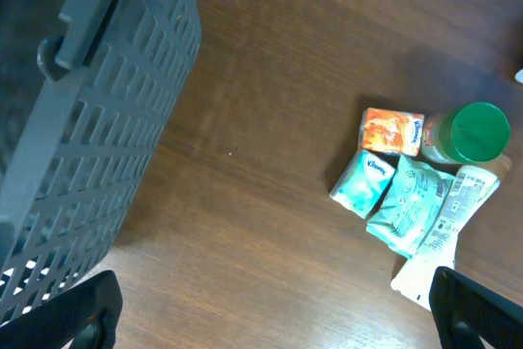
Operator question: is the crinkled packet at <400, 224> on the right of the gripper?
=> Yep
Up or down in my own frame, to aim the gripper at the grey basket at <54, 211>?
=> Down
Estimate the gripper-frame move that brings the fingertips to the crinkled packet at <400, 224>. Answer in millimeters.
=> Right by 149 mm, then down by 149 mm, then forward by 246 mm
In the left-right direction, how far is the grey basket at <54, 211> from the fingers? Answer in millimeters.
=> Left by 150 mm
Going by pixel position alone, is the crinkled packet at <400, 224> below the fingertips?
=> Nope
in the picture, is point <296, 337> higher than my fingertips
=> Nope
